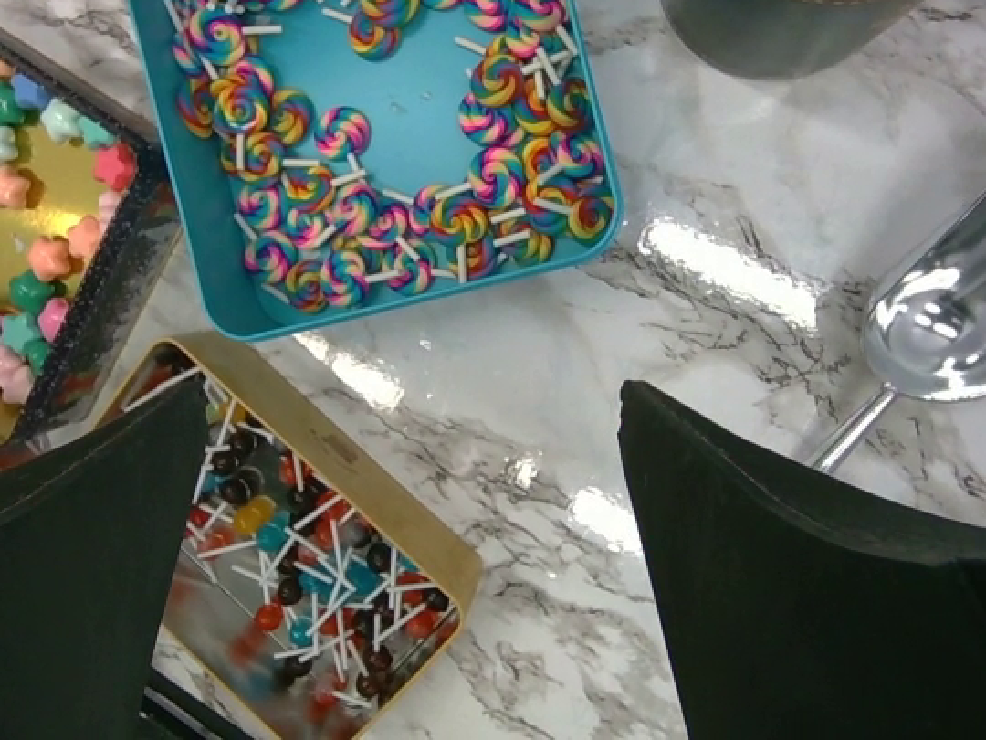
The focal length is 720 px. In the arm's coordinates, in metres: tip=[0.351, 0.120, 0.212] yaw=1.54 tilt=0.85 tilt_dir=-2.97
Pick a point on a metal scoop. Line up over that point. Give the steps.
Metal scoop: at (939, 338)
Where the gripper would land: (521, 329)
Offset right in the picture ≈ 0.173 m
Offset up in the picture ≈ -0.003 m
Picture right, in the arm's axes = (cos(yaw), sin(yaw)) = (cos(1.54), sin(1.54)) = (0.031, 1.000)
Picture up, in the arm's axes = (-sin(yaw), cos(yaw)) = (-1.000, 0.031)
Move = offset right × picture right + offset up × picture up = 0.173 × (0.031, 1.000) + (-0.003) × (-1.000, 0.031) = (0.008, 0.173) m
New position = tip + move = (0.351, 0.120) + (0.008, 0.173) = (0.359, 0.293) m
Length of the move = √(0.008² + 0.173²) = 0.173 m
Already lined up (within 0.02 m)? 0.173 ≥ 0.02, so no
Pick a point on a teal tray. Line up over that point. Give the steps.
Teal tray: at (408, 92)
Where the gripper would land: (521, 329)
Offset right in the picture ≈ -0.052 m
Offset up in the picture ≈ 0.113 m
Picture right, in the arm's axes = (cos(yaw), sin(yaw)) = (cos(1.54), sin(1.54)) = (0.031, 1.000)
Picture up, in the arm's axes = (-sin(yaw), cos(yaw)) = (-1.000, 0.031)
Move = offset right × picture right + offset up × picture up = -0.052 × (0.031, 1.000) + 0.113 × (-1.000, 0.031) = (-0.115, -0.048) m
New position = tip + move = (0.351, 0.120) + (-0.115, -0.048) = (0.236, 0.072) m
Length of the move = √((-0.115)² + (-0.048)²) = 0.125 m
Already lined up (within 0.02 m)? 0.125 ≥ 0.02, so no
